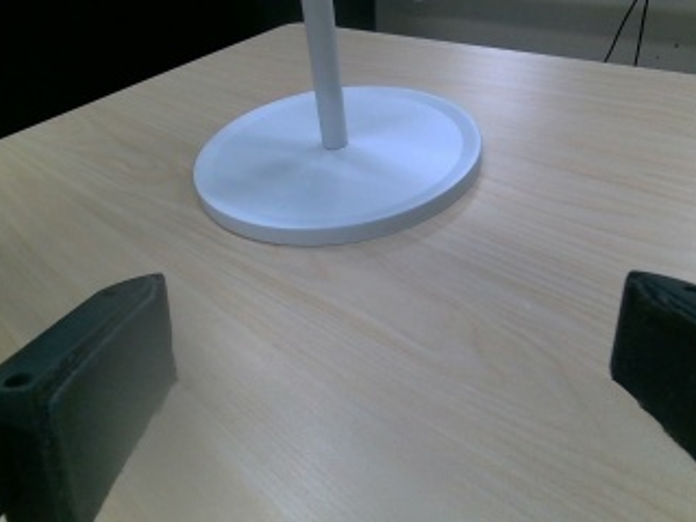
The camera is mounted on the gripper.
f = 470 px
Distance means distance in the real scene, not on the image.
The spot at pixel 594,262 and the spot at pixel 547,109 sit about 183 mm from each other.
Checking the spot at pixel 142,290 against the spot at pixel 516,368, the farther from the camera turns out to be the spot at pixel 516,368.
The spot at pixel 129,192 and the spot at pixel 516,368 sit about 296 mm from each other.
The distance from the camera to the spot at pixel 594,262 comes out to 240 mm.
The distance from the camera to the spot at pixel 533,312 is 221 mm.
